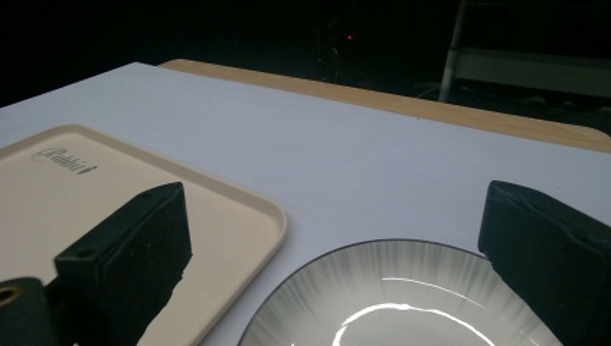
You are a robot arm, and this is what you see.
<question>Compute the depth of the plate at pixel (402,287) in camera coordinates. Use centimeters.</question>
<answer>The plate at pixel (402,287) sits about 19.8 cm away.</answer>
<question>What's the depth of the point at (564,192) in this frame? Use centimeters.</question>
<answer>Depth: 27.8 cm.</answer>
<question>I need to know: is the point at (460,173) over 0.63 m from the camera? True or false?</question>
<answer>false</answer>
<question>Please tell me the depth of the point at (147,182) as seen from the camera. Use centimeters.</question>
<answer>That's 31.2 cm.</answer>
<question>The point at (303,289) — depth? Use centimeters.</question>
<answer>18.8 cm or so.</answer>
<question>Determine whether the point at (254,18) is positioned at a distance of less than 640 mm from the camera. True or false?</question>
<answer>false</answer>
